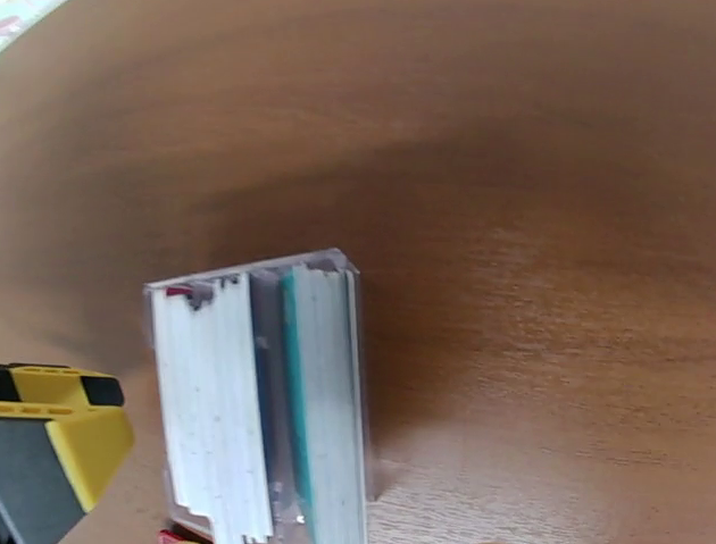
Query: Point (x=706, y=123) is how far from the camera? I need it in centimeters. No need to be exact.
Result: approximately 15 cm
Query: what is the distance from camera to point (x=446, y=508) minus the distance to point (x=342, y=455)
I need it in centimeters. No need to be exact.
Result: approximately 6 cm
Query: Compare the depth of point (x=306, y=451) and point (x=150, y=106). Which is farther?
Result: point (x=150, y=106)
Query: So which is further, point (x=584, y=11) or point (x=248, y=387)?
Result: point (x=584, y=11)
